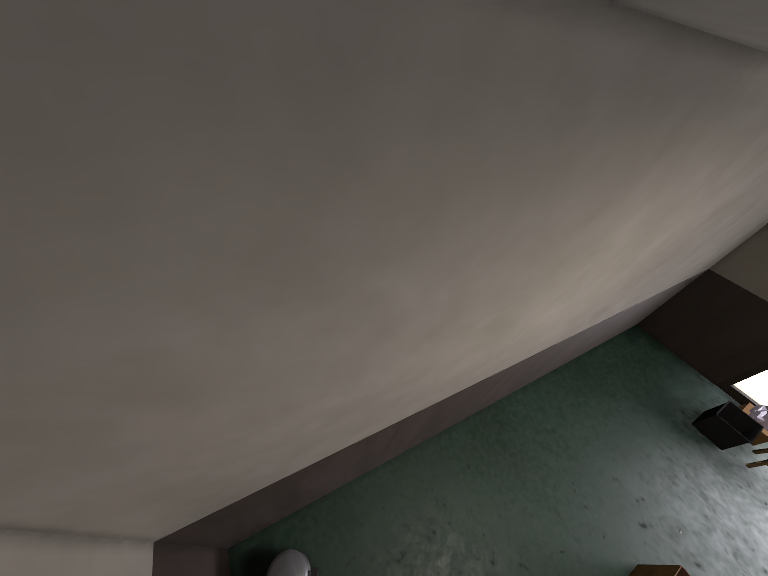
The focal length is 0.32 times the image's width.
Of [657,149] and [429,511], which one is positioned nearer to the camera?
[657,149]

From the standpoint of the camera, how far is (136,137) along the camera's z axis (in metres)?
0.279

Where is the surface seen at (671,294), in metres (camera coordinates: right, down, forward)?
(3.692, 0.083, 3.501)

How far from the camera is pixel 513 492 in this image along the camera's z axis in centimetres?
244.0

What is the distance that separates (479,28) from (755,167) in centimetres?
194.7

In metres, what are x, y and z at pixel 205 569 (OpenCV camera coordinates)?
(-1.013, 1.598, 1.547)

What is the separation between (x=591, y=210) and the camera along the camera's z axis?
851mm

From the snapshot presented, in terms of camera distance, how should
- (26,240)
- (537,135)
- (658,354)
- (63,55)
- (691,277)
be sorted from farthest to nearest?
(658,354)
(691,277)
(537,135)
(26,240)
(63,55)

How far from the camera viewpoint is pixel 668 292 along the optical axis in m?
3.210

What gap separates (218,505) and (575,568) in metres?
2.718

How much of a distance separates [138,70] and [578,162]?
2.624 ft

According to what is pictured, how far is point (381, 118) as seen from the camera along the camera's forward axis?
375 mm

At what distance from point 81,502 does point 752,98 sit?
219.1 centimetres

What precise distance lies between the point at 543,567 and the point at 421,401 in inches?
75.85

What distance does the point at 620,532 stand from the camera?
233.7 centimetres

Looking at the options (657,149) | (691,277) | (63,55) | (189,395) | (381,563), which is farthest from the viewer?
(691,277)

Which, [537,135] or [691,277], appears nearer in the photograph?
[537,135]

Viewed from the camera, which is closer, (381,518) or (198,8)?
(198,8)

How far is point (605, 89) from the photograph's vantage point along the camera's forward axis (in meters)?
0.524

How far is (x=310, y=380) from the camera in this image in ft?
2.612

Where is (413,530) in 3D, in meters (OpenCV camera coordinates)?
(0.235, 1.930, 2.170)

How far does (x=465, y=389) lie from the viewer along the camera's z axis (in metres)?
1.852

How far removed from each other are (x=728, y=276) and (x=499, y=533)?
3966 mm
